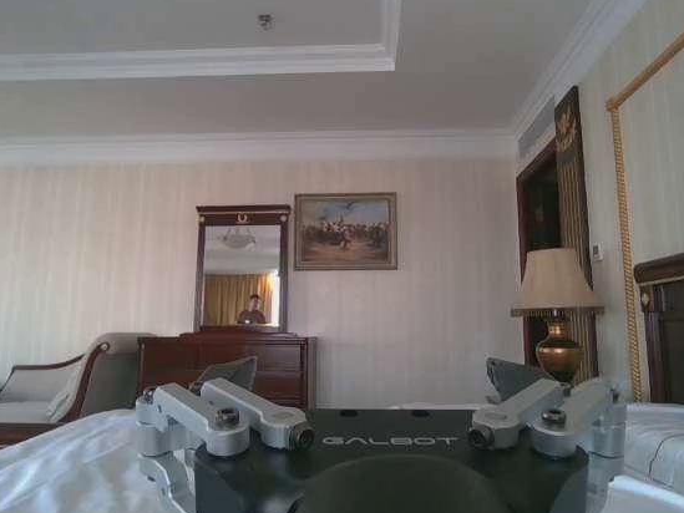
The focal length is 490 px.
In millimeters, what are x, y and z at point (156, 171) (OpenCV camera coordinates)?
(-1507, -696, 3984)

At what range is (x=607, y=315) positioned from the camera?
2.323 metres

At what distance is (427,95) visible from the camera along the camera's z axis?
329.7 centimetres

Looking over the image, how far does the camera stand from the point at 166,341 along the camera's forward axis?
330.9cm

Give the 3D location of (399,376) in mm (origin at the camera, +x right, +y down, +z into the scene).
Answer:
(427, 892, 3622)

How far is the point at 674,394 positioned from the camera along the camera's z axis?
1.745m

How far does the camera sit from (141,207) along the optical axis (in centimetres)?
394.3

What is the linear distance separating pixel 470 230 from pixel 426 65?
1.360 meters

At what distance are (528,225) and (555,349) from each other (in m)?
1.465

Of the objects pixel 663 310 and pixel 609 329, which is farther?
pixel 609 329

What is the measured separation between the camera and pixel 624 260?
84.11 inches

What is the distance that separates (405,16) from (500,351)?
93.00 inches

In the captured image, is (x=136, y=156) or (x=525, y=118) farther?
(x=136, y=156)

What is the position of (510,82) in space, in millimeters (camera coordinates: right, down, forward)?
(1090, -1128, 3128)

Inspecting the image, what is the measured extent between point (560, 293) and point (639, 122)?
0.819 m

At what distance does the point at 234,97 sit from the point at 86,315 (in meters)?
2.062

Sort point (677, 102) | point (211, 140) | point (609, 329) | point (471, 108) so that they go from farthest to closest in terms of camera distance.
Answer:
point (211, 140)
point (471, 108)
point (609, 329)
point (677, 102)

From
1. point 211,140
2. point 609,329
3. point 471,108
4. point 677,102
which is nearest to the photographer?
point 677,102

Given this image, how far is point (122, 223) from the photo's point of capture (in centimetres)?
393.1

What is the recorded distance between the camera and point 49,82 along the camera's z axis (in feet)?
10.231

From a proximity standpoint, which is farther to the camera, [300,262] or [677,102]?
[300,262]

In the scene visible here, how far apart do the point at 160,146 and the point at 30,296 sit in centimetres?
157.2

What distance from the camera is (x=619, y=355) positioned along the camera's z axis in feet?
7.196
